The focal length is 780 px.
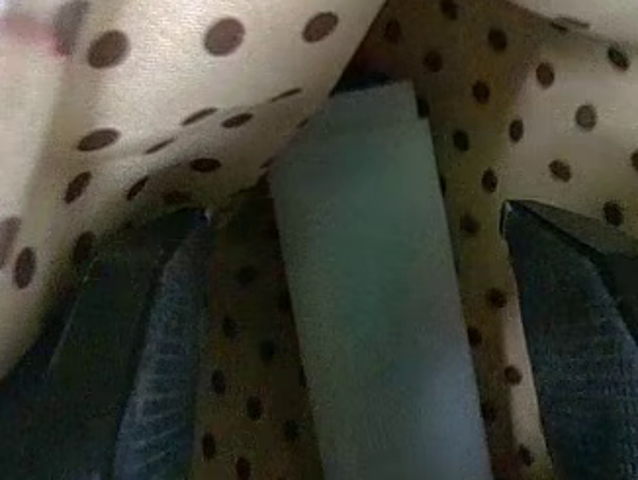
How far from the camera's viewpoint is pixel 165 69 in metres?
0.07

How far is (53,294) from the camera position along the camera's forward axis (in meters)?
0.08

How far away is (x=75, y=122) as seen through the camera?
0.231ft

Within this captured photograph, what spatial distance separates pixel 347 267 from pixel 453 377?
0.074 ft

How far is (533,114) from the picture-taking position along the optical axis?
116mm

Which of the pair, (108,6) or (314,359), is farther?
(314,359)

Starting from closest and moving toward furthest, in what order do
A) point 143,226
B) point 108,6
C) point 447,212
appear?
point 108,6 → point 143,226 → point 447,212

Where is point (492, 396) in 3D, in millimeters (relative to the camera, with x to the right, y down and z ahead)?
(27, 24, 123)

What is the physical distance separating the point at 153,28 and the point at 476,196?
0.07 metres

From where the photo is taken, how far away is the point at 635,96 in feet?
0.34

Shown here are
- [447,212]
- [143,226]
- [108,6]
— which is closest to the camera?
[108,6]

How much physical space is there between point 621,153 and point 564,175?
1.1 centimetres

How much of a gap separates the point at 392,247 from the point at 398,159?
0.044ft

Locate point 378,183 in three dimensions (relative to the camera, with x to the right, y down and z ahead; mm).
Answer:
(9, -9, 116)

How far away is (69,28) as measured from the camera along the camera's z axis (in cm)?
6.2

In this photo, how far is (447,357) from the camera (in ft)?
0.38

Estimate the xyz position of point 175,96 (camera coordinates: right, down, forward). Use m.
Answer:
(-0.015, -0.015, 0.077)

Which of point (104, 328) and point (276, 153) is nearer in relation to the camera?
point (104, 328)

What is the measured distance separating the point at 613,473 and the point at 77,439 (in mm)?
49

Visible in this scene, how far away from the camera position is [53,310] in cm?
7.9

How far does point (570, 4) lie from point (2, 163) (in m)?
0.06

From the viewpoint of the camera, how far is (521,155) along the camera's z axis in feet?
0.39

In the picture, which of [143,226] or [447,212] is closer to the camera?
[143,226]
